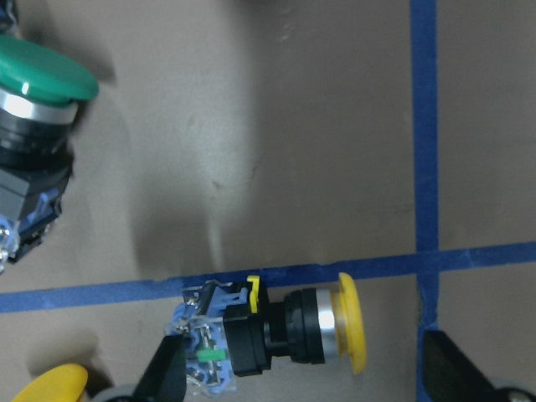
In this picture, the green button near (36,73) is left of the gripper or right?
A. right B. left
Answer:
B.
